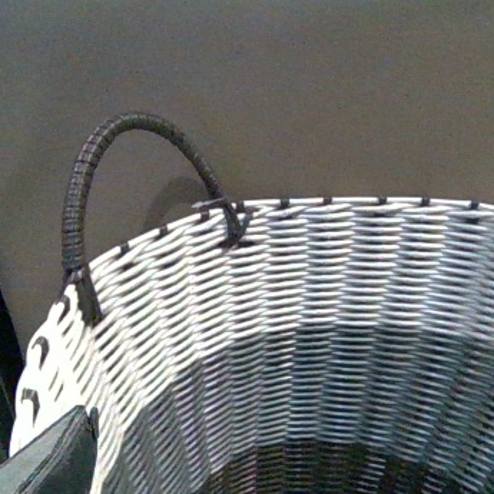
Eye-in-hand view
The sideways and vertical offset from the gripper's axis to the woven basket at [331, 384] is 3.7 cm right and 20.5 cm down.
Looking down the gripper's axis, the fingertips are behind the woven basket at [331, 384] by 25.6 cm.
